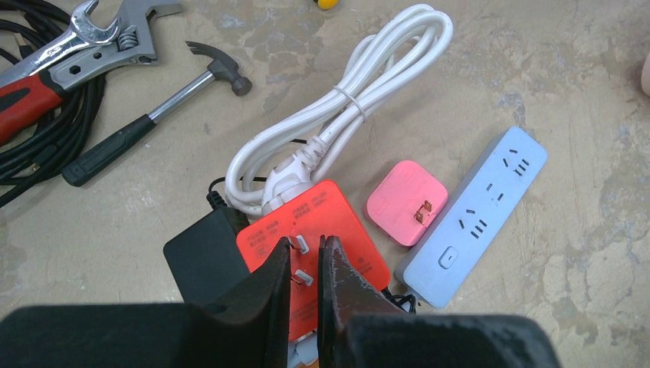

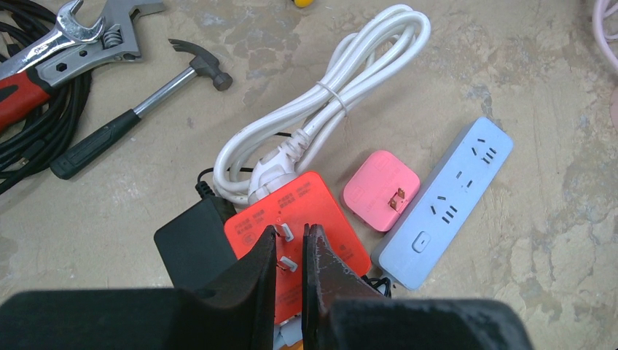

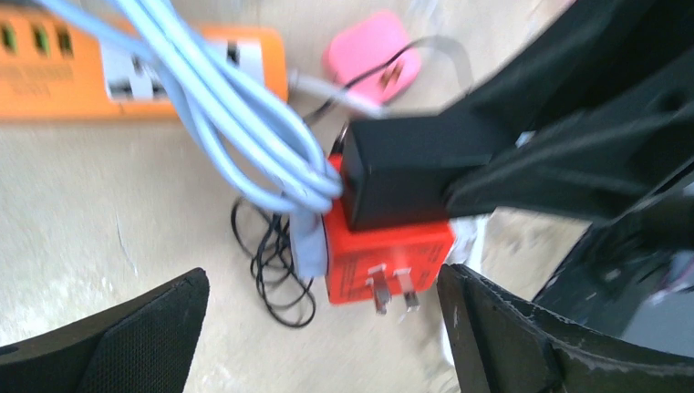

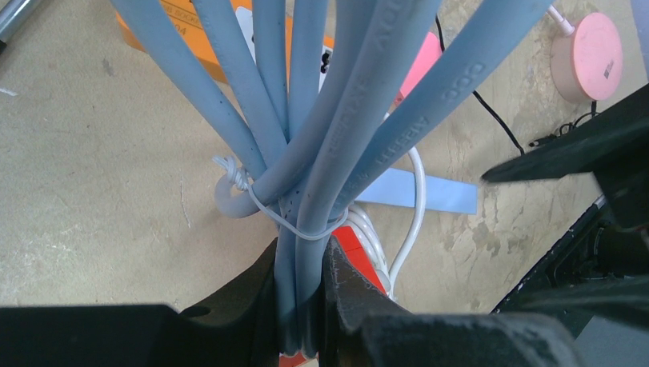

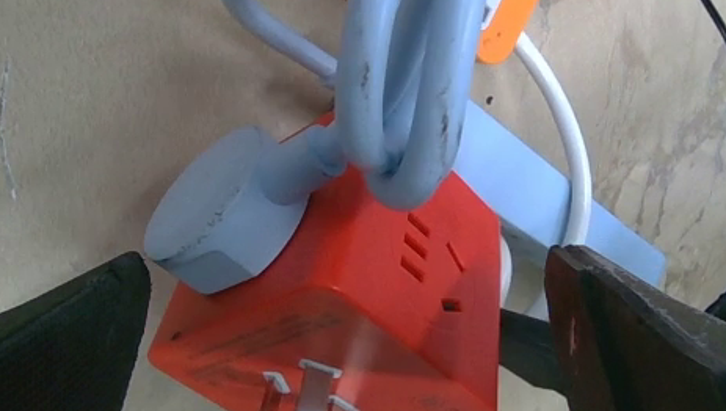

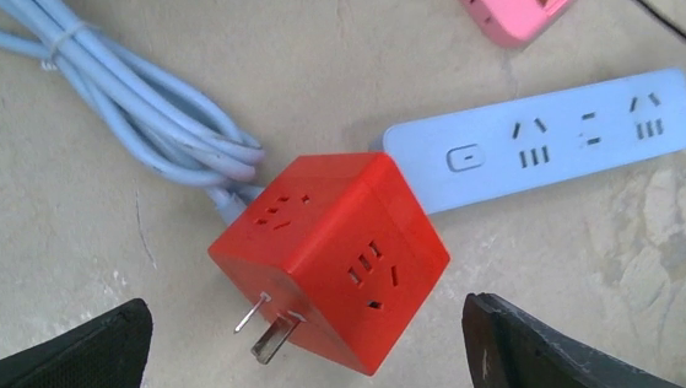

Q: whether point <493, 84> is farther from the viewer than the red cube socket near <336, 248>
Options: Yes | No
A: Yes
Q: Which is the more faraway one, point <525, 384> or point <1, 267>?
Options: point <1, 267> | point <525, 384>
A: point <1, 267>
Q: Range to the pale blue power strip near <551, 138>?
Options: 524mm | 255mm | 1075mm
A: 255mm
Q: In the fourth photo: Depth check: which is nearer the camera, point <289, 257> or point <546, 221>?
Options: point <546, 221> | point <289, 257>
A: point <289, 257>
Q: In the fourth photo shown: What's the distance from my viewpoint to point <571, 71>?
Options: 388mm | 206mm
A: 388mm
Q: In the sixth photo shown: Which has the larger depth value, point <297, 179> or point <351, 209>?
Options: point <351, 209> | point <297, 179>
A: point <297, 179>
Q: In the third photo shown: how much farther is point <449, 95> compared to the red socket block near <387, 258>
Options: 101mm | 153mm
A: 153mm
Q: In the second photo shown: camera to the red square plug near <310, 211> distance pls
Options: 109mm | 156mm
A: 156mm
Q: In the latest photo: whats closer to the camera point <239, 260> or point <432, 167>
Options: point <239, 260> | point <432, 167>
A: point <239, 260>
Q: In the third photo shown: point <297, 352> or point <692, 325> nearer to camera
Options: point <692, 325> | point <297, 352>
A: point <297, 352>
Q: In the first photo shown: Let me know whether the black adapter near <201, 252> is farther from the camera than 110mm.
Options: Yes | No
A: Yes
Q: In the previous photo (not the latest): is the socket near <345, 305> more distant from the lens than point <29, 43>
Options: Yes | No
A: No
